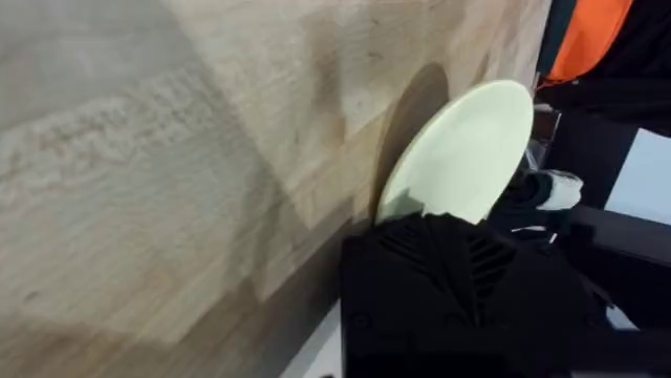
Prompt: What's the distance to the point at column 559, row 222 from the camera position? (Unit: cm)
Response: 152.4cm.

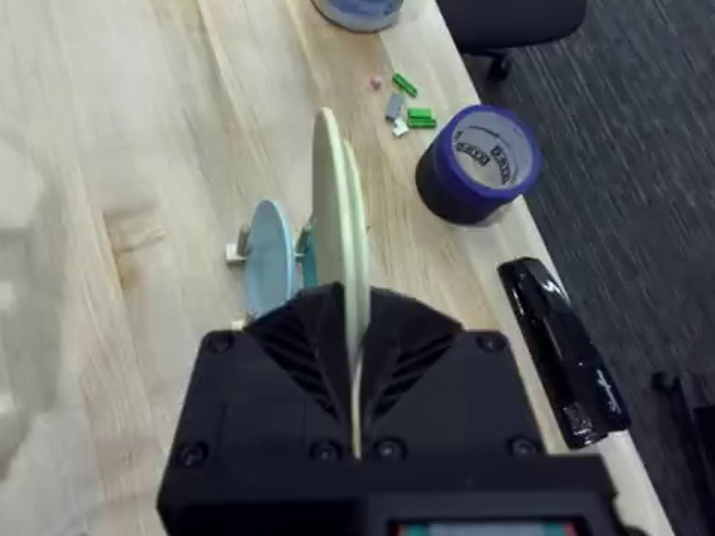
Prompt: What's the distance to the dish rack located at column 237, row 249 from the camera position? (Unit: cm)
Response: 47.7cm.

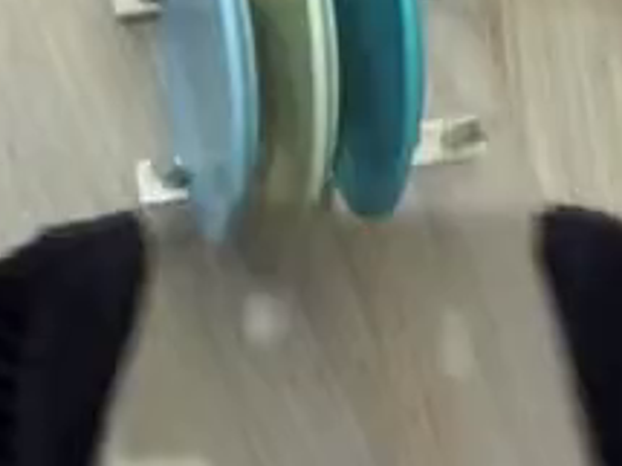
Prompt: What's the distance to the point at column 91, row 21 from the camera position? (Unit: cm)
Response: 38.6cm.

